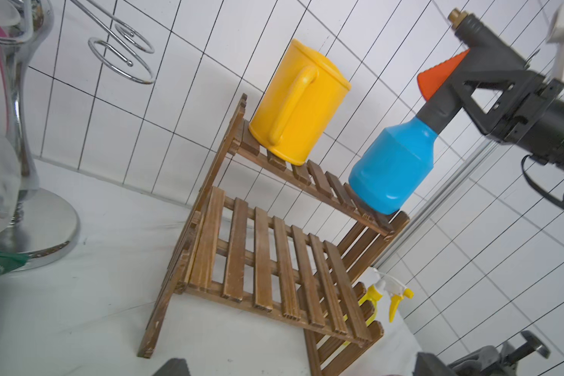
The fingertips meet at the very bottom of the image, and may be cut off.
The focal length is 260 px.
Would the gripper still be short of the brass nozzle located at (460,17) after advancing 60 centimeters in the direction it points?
no
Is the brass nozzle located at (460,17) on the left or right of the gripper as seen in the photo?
right
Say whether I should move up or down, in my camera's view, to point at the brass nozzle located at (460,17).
up
